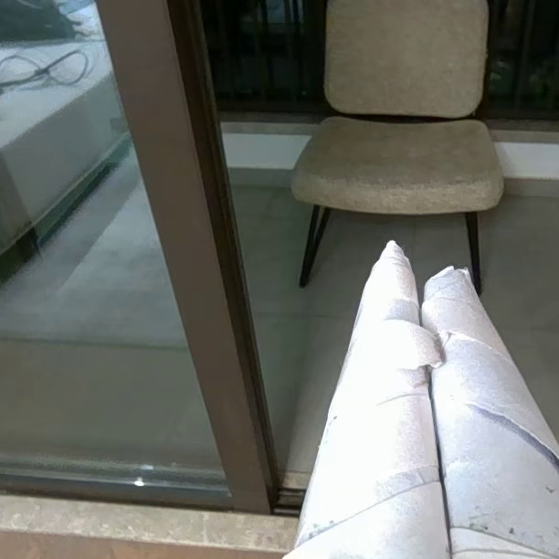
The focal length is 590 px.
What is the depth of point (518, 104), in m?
2.225
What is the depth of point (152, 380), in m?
1.088
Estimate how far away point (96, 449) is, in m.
1.247
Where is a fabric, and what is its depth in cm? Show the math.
Pixel: (376, 167)
Endpoints: (297, 163), (500, 168)
Apparent size = sqrt((500 - 297)^2 + (168 - 163)^2) = 203 px
Physical size: about 61.9 cm
Depth = focal length * physical size / apparent size = 590 * 61.9 / 203 = 179.9 cm
